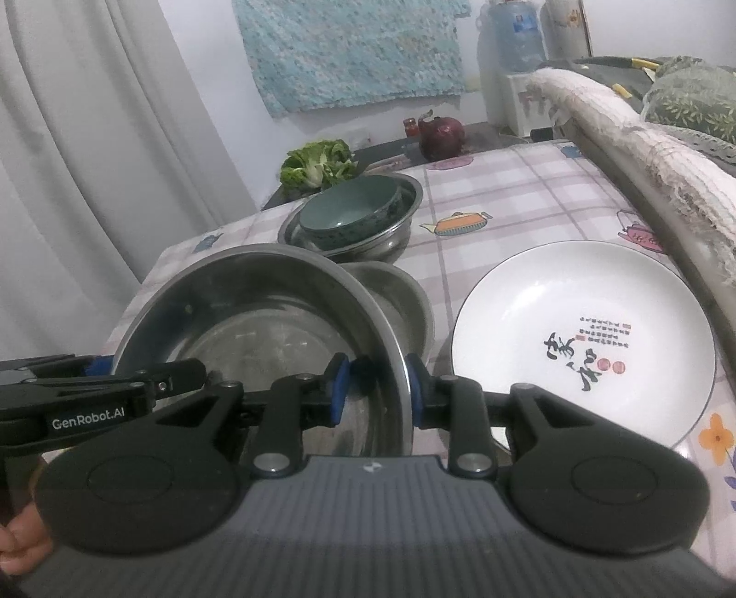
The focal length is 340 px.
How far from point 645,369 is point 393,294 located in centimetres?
20.2

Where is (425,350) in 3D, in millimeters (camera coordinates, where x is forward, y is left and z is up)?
(210, -33, -43)

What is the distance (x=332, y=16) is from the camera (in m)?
1.521

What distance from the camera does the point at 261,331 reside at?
0.584 feet

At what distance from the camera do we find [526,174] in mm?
402

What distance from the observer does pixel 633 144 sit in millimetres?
298

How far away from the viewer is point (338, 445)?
5.45 inches

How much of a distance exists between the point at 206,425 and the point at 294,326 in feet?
0.356

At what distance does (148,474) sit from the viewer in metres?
0.044

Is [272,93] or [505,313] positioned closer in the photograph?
[505,313]

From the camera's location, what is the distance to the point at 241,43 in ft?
5.397

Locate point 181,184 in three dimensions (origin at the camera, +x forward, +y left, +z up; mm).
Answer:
(1539, 995, 505)

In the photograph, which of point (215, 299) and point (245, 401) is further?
point (215, 299)

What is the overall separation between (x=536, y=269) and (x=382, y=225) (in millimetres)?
148

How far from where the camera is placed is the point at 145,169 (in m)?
1.321

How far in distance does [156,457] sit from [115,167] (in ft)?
5.385

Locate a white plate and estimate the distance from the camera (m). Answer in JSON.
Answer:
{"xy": [584, 340], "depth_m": 0.207}

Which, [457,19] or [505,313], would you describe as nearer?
[505,313]
